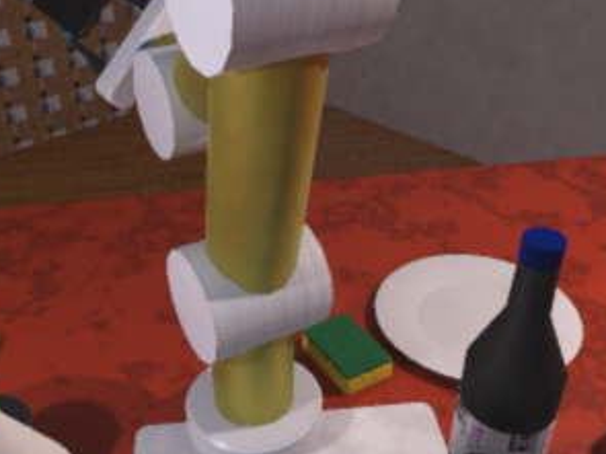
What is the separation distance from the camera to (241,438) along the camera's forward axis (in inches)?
26.25

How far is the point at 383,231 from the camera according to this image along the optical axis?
1048mm

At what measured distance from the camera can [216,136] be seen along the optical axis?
0.495 m

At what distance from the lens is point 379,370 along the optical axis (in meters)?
0.772

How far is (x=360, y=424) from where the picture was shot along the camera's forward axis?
728 millimetres
